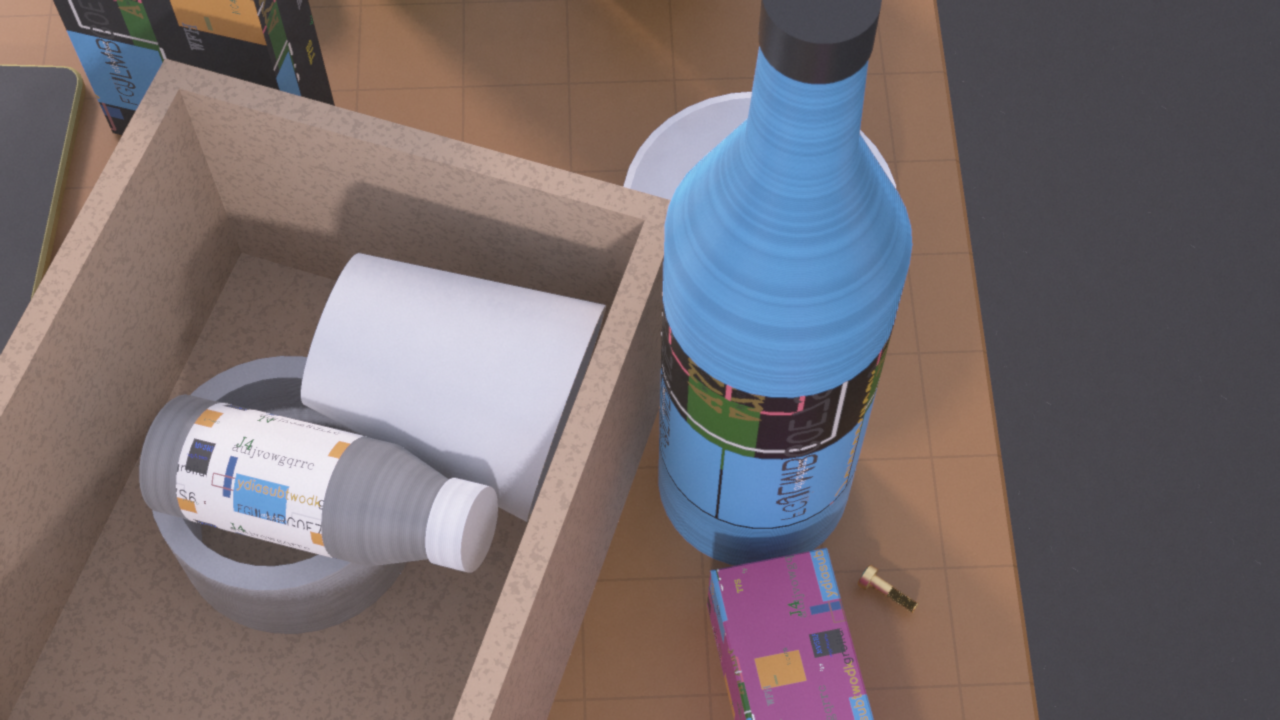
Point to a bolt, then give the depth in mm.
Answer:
[885,588], 693 mm

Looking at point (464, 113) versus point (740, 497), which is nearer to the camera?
point (740, 497)

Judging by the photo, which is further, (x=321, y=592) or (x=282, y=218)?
(x=282, y=218)

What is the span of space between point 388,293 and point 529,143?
7.24 inches

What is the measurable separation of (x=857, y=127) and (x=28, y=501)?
0.330 meters

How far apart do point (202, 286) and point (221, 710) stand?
0.566 ft

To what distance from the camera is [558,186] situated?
643 mm

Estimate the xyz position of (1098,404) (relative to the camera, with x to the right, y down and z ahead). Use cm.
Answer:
(44.0, 4.3, 174.4)

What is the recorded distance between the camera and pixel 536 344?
621 mm

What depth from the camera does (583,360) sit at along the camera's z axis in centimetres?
68.7

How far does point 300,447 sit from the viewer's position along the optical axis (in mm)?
620

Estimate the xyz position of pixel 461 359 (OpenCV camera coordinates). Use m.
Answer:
(-0.061, 0.000, 0.619)

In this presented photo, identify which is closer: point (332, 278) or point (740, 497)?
point (740, 497)

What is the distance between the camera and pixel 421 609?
0.693 metres

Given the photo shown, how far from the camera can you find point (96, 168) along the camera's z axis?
31.05 inches

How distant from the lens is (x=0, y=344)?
0.740m

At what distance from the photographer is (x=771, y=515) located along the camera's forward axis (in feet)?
2.156

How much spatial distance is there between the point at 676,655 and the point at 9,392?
0.259m
